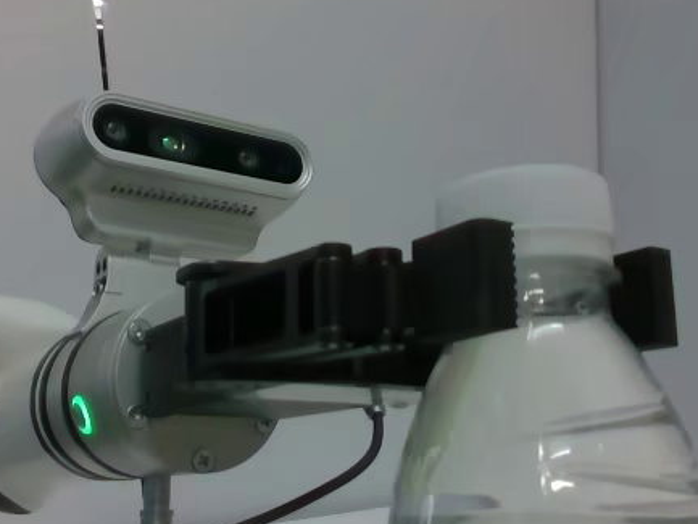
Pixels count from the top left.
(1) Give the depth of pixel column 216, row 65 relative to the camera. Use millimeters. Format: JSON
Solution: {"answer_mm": 751}
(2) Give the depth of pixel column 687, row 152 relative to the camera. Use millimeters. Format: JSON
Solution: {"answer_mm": 728}
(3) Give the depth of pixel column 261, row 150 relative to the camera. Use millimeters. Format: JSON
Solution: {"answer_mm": 312}
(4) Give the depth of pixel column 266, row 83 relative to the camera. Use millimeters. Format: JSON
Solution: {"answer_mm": 763}
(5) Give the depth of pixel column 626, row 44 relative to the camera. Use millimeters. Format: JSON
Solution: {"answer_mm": 798}
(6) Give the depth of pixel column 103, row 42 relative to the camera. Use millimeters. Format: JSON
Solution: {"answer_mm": 726}
